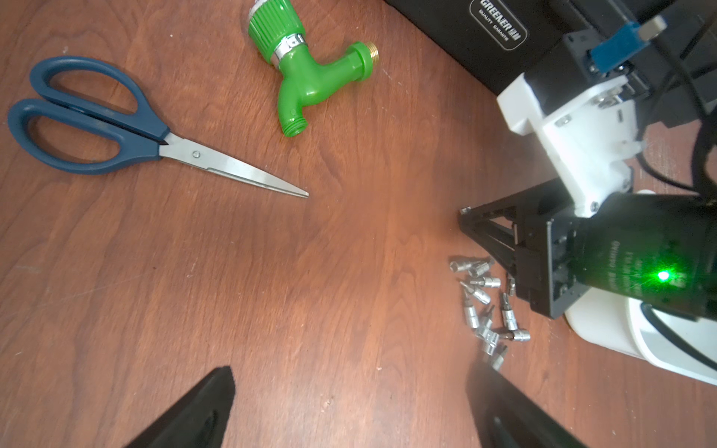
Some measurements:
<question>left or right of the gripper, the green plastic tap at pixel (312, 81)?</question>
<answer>I'd say left.</answer>
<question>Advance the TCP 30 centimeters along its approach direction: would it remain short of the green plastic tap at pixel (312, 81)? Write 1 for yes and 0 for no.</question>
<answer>0</answer>
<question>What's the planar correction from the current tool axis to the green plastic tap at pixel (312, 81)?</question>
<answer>It's 3.1 centimeters to the left and 9.7 centimeters up in the gripper's frame.</answer>
